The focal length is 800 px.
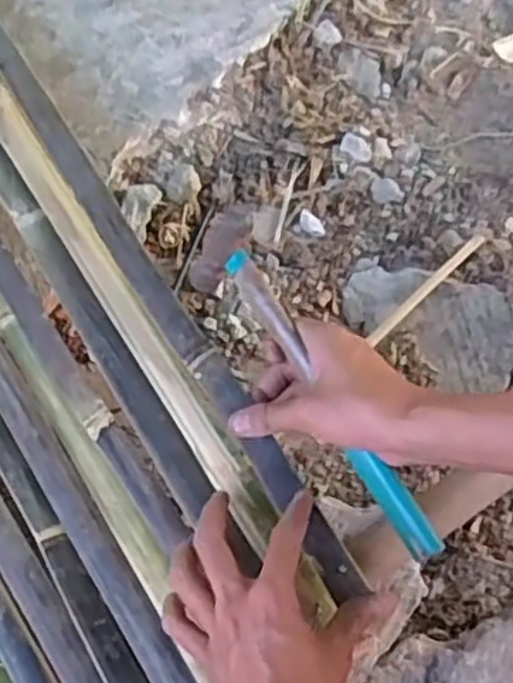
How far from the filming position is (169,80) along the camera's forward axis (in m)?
0.821

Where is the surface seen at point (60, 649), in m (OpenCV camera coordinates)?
(-0.140, 0.219, 0.536)

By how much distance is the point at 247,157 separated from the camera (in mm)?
805

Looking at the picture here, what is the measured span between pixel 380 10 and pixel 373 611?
0.635 meters

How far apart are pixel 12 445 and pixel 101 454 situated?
6.9cm

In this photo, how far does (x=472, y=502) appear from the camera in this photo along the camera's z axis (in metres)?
0.584

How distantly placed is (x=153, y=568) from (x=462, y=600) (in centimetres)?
25.5

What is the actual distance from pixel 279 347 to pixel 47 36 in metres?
0.447

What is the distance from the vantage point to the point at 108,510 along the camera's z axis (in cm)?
57.3

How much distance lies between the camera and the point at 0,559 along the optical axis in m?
0.559

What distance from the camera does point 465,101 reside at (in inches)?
34.04

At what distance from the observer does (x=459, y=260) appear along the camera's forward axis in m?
0.757

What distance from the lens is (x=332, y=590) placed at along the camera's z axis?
1.755 feet

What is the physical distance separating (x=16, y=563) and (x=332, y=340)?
27.6cm

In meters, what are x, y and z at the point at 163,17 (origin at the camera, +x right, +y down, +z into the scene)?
(-0.095, -0.312, 0.847)

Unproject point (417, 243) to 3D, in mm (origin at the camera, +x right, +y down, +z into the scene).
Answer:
(144, -84, 771)

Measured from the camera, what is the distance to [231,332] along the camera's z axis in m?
0.722
